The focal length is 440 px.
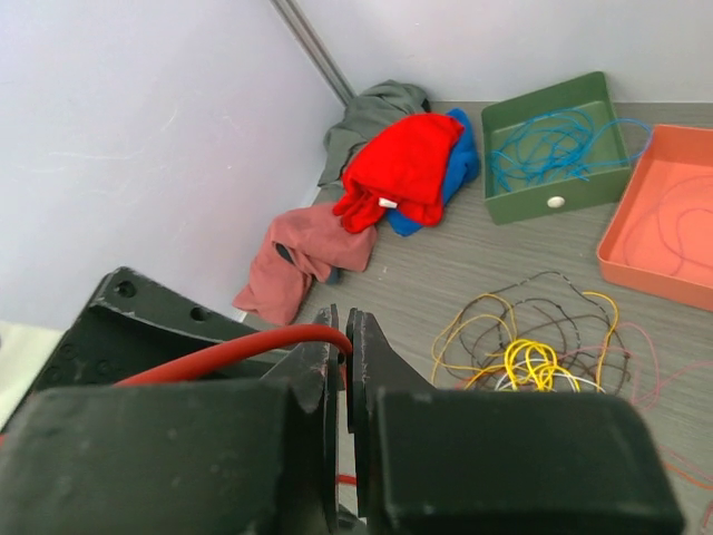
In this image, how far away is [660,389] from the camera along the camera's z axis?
46.6 cm

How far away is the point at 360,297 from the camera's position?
2.382 ft

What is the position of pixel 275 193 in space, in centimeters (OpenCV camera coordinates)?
(-17.1, -15.3, 90.7)

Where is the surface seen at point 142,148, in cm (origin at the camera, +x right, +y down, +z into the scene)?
(-34.6, -18.9, 69.3)

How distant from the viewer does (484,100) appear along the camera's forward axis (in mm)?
794

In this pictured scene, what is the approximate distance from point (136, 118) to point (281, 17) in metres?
0.340

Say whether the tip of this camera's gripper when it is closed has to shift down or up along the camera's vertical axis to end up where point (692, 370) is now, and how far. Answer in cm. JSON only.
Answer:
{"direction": "down", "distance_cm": 9.2}

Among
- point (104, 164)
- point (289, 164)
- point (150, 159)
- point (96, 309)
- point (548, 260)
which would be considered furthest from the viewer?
point (289, 164)

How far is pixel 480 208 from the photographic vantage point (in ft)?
2.260

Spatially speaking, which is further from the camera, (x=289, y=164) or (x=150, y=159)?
(x=289, y=164)

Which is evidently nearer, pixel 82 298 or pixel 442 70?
pixel 82 298

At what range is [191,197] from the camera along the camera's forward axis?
77.4cm

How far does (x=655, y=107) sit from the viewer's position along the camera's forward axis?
62.1cm

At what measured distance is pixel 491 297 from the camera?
0.612m

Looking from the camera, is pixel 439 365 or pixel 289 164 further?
pixel 289 164

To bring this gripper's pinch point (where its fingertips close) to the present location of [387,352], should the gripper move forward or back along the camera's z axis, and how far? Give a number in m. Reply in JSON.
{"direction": "back", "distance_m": 0.049}

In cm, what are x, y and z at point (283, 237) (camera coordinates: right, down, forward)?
(-12.2, -4.7, 71.6)

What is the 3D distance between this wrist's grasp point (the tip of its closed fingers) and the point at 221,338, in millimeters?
69

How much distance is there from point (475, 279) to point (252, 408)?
630 millimetres

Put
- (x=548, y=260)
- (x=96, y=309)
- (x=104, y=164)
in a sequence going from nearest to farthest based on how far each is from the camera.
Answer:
1. (x=96, y=309)
2. (x=548, y=260)
3. (x=104, y=164)

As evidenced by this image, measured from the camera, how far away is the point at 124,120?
66.4 cm

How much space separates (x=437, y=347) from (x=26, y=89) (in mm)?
652

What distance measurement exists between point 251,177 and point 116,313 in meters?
0.710

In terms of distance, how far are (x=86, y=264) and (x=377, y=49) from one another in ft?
2.054

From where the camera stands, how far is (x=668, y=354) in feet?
1.564

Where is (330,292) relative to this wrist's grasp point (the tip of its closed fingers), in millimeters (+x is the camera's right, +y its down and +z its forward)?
(-46, 27, 614)

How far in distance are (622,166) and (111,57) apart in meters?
0.739
